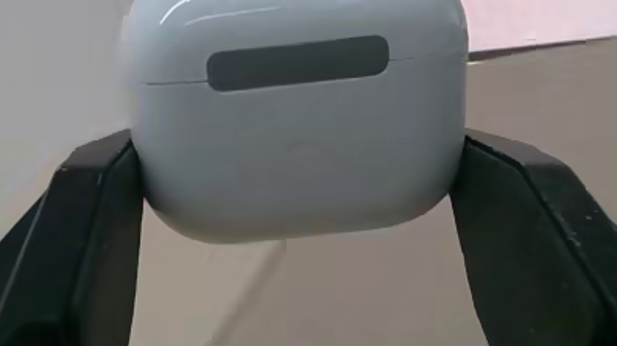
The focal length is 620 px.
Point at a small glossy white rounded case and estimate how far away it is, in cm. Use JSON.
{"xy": [296, 80], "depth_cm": 8.3}
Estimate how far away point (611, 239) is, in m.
0.064
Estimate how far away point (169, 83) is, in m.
0.082
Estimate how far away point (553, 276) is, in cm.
6.6
